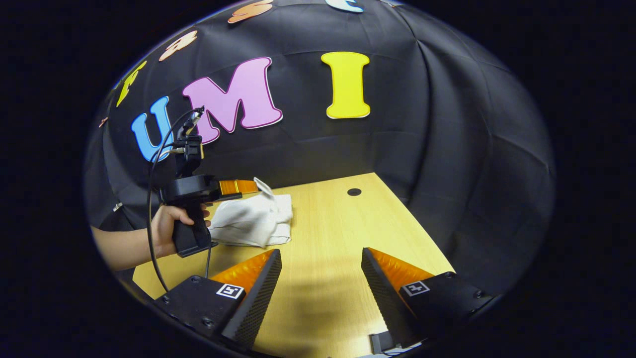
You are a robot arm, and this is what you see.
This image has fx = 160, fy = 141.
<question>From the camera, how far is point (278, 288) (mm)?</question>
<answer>288 mm</answer>
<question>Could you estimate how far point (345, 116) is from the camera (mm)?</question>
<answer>526 mm</answer>
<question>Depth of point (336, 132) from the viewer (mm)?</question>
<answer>566 mm</answer>
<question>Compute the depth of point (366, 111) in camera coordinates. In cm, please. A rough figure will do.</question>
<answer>52 cm</answer>
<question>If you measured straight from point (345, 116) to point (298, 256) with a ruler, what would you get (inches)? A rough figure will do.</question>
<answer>21 in</answer>
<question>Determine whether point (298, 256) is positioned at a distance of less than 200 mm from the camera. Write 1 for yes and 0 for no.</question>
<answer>0</answer>
